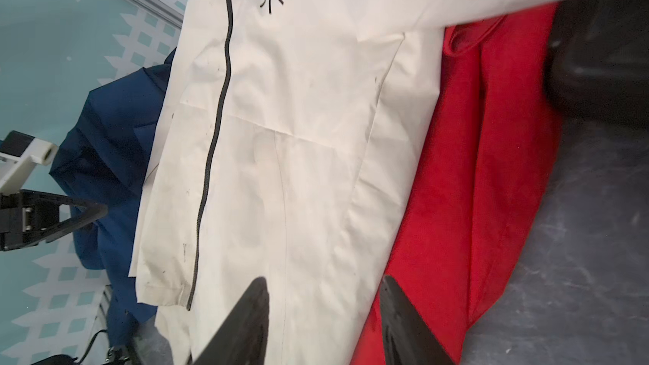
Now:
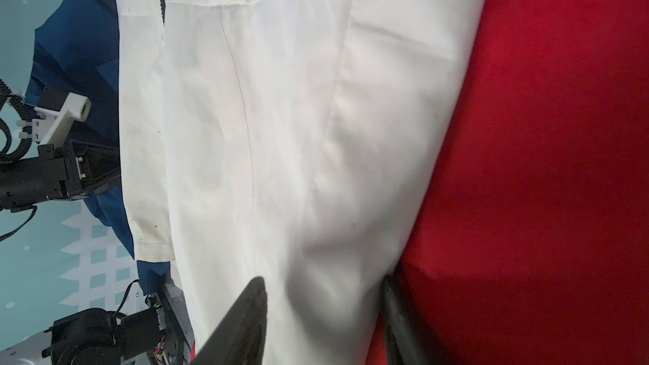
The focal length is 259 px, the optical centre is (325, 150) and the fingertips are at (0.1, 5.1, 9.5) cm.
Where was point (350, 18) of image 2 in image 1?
[358, 176]
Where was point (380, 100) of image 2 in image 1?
[369, 216]
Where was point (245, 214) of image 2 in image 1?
[277, 266]
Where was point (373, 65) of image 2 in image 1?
[367, 200]
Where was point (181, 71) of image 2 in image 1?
[239, 163]
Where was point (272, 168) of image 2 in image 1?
[303, 238]
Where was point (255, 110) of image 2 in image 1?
[291, 199]
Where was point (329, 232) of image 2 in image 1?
[341, 279]
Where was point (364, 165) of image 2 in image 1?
[361, 245]
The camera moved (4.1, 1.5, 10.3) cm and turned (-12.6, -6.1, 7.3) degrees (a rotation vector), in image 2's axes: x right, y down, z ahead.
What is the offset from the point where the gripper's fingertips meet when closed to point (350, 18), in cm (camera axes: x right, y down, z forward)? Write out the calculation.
Match in image 1: (358, 176)
Lens distortion: small, but non-square pixels can throw off triangulation
Estimated depth ≈ 8.1 cm
Right of the camera ≈ 0.8 cm
Down from the camera ≈ -3.9 cm
Offset = (right, down, depth) - fingertips = (0.8, -3.9, 8.1) - (0.1, 5.1, 9.5) = (0.7, -9.0, -1.4) cm
Between the fingers? no
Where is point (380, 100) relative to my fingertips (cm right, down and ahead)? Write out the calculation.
Match in image 1: (369, 216)
Lens distortion: small, but non-square pixels can throw off triangulation
Estimated depth ≈ 8.0 cm
Right of the camera = (x - centre x) × depth / focal length = (380 - 325) × 8.0 / 259 = 1.7 cm
Down from the camera = (y - centre y) × depth / focal length = (100 - 150) × 8.0 / 259 = -1.5 cm
Offset = (right, down, depth) - fingertips = (1.7, -1.5, 8.0) - (0.1, 5.1, 9.5) = (1.6, -6.6, -1.5) cm
Between the fingers? no
